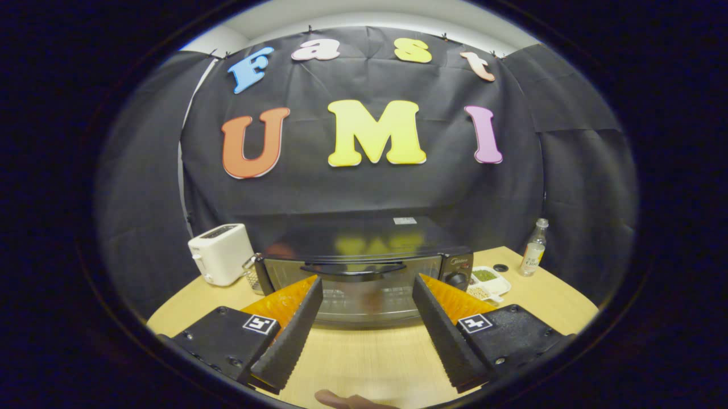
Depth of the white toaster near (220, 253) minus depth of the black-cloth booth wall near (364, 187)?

-25.0 centimeters

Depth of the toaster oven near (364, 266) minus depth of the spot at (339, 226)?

-16.2 centimeters

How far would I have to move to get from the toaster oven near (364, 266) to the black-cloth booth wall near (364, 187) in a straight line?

42.9 centimeters

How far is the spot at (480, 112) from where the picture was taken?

57.4 centimeters

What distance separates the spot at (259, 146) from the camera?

56.5 centimeters

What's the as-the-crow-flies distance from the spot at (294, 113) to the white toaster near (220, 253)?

60.4 centimeters

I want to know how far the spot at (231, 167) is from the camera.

56.2 centimeters

